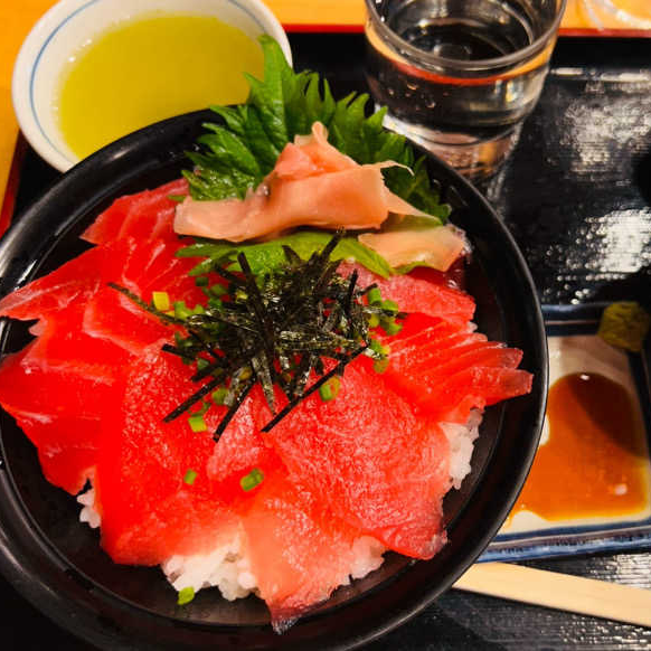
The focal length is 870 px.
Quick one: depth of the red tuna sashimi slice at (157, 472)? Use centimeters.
24.6 centimeters
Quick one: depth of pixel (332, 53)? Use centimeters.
37.6 centimeters
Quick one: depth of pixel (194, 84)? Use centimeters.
35.1 centimeters
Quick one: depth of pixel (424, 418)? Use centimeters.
26.6 centimeters
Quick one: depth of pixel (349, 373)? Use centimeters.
26.0 centimeters
